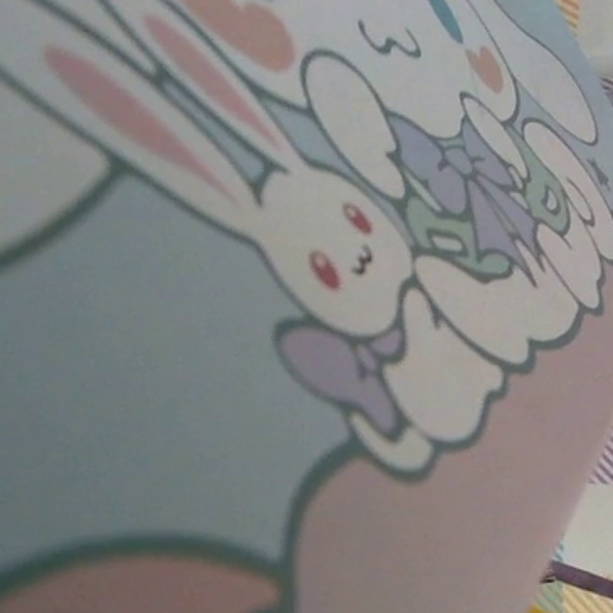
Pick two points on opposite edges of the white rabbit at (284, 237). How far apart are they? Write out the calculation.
Real span: about 5.2 cm
Edges: (51, 2), (474, 429)
Apparent span = sqrt((474 - 51)^2 + (429 - 2)^2) = 601 px
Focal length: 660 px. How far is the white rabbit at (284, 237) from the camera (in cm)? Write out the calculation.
Depth = focal length * real span / apparent span = 660 * 5.2 / 601 = 5.7 cm
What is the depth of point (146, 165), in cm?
5.3
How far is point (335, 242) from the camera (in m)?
0.06
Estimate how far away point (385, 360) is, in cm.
6.1
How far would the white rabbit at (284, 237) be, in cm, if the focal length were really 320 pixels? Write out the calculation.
Depth = focal length * real span / apparent span = 320 * 5.2 / 601 = 2.8 cm
